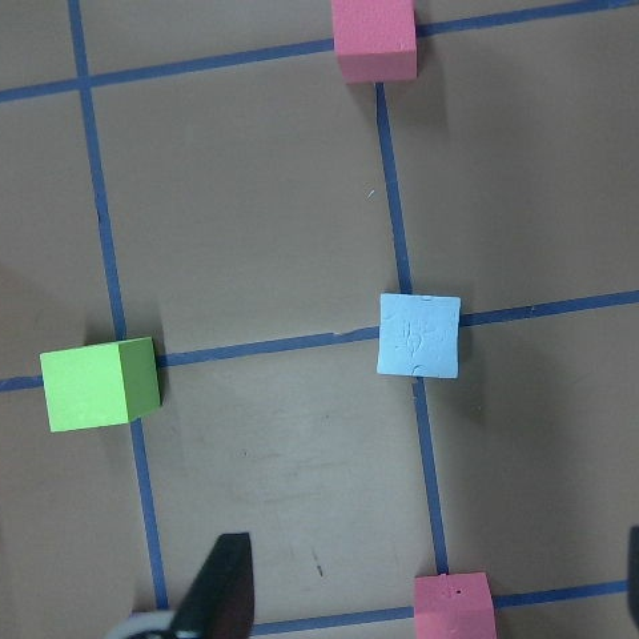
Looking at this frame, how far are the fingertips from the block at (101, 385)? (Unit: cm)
My estimate: 36.9 cm.

